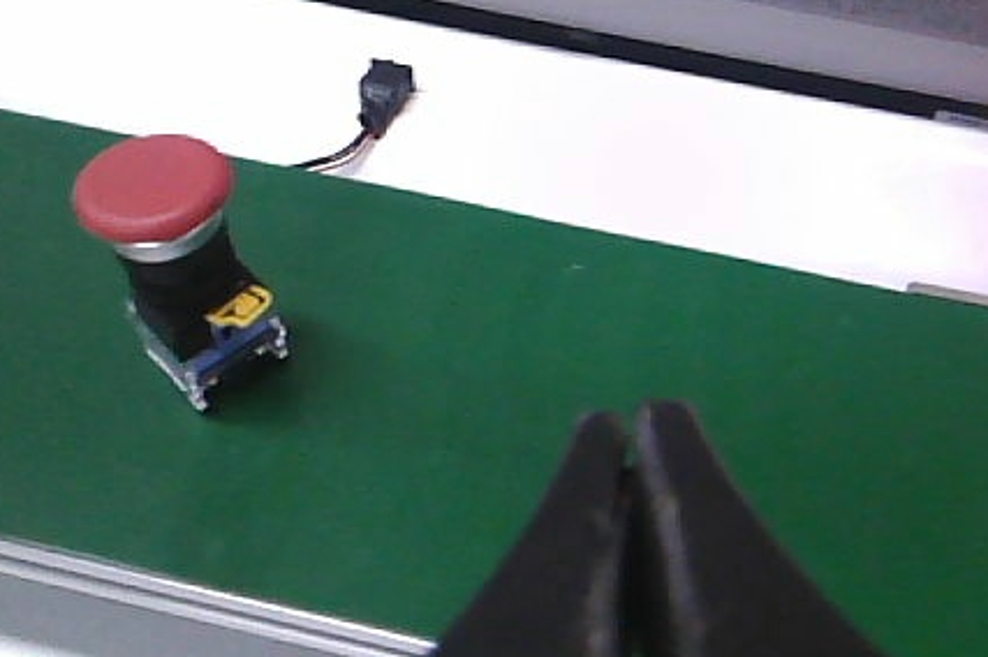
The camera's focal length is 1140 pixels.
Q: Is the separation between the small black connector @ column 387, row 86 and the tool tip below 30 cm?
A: No.
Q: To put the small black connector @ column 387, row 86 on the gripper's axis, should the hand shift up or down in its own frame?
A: Down.
